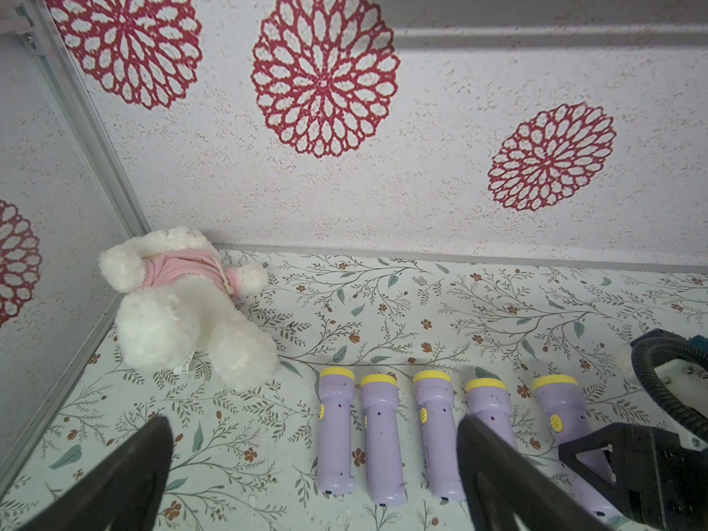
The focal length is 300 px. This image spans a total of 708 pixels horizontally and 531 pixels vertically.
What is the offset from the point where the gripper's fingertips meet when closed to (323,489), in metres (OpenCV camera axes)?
(-0.021, 0.164, 0.209)

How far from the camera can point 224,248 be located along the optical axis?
0.569m

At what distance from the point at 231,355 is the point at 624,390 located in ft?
1.641

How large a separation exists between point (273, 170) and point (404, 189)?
228 mm

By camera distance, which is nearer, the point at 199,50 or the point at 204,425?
the point at 204,425

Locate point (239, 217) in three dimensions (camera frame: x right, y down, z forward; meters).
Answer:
(-0.228, -0.088, 0.563)

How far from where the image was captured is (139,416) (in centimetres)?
35.3

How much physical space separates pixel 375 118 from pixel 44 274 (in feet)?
1.761

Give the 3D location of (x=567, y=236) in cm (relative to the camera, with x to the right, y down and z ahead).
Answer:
(38.2, -5.0, 59.0)

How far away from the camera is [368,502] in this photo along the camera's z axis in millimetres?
322

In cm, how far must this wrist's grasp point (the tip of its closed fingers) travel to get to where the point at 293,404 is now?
31.8

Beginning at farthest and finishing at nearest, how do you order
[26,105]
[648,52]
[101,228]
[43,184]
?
[101,228]
[648,52]
[43,184]
[26,105]

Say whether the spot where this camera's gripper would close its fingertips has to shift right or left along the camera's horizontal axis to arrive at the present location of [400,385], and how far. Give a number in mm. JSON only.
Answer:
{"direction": "right", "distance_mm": 70}

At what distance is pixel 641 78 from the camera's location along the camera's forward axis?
42.3 cm

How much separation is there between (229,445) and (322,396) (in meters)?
0.122

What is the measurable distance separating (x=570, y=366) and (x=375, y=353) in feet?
0.880

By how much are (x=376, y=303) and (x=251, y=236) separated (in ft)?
0.948

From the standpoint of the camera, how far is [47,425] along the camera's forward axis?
336mm

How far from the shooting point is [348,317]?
1.571 ft

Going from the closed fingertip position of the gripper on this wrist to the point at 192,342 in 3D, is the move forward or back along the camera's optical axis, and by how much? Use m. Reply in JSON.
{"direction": "forward", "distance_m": 0.189}

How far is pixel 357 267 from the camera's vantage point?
1.815 feet

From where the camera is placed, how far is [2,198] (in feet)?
1.050

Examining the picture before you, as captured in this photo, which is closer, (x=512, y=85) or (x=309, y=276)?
(x=512, y=85)

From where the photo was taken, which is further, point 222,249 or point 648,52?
point 222,249

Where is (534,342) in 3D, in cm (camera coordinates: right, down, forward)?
(26.0, 10.6, 47.3)

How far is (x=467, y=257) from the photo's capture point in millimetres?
580

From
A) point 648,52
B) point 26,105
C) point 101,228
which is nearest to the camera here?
point 26,105
